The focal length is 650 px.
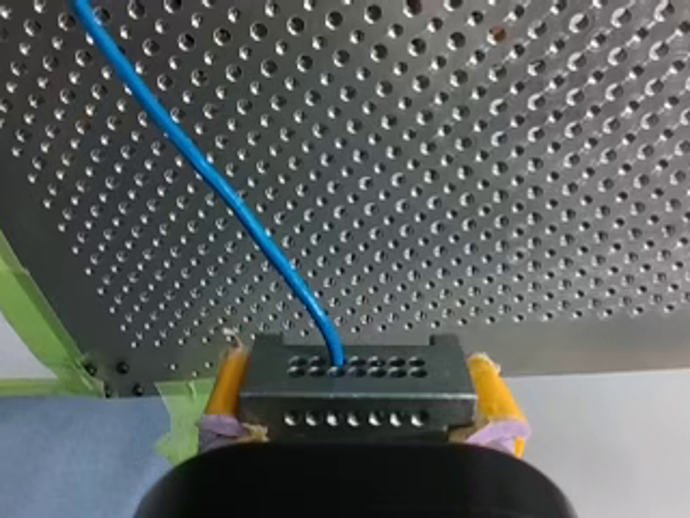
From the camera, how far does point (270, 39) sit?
0.345 meters

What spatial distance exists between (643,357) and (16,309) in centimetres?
48.0

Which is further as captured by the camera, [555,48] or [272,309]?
[272,309]

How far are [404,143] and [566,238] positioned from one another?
12.8cm

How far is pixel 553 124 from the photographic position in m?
0.364

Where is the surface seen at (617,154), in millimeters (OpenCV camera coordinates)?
(156, -60, 373)

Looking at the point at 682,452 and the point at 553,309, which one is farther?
the point at 682,452

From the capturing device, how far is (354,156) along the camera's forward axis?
38.8 cm

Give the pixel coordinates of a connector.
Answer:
[354,365]

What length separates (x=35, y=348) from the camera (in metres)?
0.538

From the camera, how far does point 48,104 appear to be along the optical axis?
38.3 cm

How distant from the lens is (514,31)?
13.07 inches

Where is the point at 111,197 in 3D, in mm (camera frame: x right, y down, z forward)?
(-152, -40, 424)

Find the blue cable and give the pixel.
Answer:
[223, 195]

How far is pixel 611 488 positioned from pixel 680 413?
0.136m

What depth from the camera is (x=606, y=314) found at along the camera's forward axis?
45.9 cm

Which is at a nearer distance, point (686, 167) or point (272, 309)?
point (686, 167)

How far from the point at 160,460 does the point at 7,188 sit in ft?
1.331

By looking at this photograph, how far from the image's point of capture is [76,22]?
1.142ft
